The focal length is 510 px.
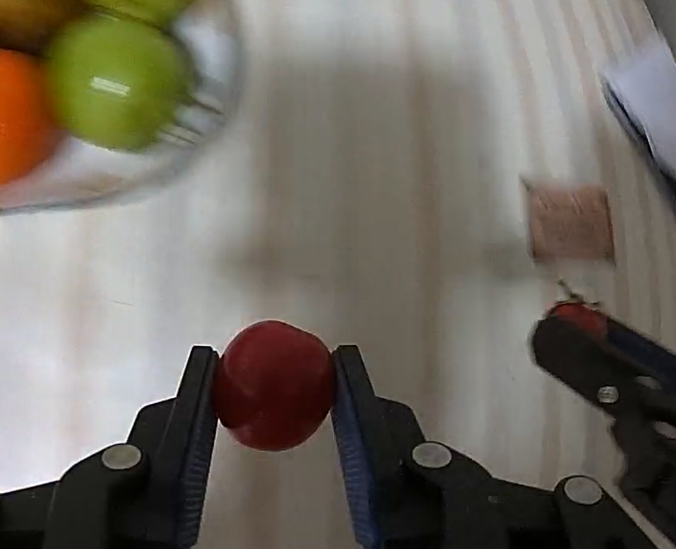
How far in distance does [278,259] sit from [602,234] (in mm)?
217

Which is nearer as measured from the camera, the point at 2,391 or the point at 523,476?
the point at 2,391

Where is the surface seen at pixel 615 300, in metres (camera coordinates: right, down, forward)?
(0.186, 0.021, 0.303)

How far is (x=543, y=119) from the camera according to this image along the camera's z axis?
0.996 ft

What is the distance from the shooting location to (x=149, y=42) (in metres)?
0.182

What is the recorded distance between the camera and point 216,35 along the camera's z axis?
21.8 cm

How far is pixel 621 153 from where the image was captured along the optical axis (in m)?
0.324

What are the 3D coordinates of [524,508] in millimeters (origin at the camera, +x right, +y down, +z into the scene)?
(31, 38, 73)

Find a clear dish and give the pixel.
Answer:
(209, 96)

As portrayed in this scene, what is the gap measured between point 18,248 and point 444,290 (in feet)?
0.701

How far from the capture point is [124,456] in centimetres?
7.4

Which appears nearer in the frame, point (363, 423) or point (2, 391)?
point (363, 423)

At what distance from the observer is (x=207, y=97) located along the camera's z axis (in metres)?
0.214

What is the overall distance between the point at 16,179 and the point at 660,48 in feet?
1.526

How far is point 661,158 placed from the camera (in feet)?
1.038

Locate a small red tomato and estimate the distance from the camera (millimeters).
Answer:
(272, 383), 111 millimeters

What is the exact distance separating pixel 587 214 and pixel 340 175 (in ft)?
0.561

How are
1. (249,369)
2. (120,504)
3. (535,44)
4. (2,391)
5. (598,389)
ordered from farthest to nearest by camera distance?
(535,44) → (2,391) → (598,389) → (249,369) → (120,504)

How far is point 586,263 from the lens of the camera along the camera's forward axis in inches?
11.72
